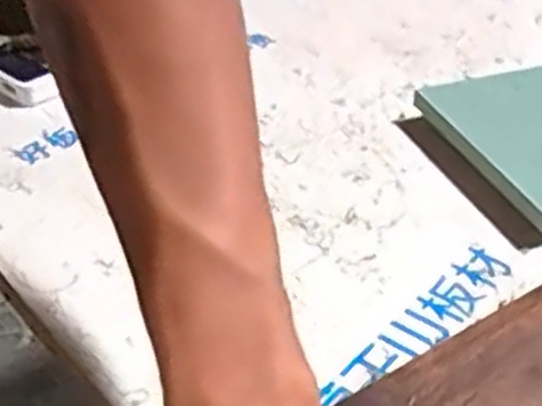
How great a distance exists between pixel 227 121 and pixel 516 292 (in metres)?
0.211

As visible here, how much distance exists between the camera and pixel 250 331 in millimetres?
323

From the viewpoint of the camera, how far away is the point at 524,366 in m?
0.433

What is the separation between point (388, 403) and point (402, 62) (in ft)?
1.116

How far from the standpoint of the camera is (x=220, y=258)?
1.076ft

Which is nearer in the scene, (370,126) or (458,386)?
(458,386)

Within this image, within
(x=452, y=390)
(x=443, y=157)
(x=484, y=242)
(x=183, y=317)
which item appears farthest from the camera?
(x=443, y=157)

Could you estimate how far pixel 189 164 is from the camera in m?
0.338

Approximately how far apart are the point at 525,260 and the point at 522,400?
113 mm

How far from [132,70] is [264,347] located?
11.0 cm

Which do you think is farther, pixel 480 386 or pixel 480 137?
pixel 480 137

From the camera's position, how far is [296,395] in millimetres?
321

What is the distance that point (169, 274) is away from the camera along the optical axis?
1.070 feet

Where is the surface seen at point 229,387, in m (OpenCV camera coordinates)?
(-0.014, 0.063, 0.313)

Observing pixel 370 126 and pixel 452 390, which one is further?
pixel 370 126

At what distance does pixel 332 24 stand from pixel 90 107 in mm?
414

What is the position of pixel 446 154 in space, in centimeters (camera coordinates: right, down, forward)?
(11.3, -3.2, 58.4)

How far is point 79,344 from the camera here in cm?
44.6

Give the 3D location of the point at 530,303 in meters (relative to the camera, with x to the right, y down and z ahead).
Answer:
(0.137, 0.053, 0.470)

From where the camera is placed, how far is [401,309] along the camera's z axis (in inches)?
18.59

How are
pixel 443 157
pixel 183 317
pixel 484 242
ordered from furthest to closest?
pixel 443 157 > pixel 484 242 > pixel 183 317

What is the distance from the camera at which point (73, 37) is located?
0.350 meters
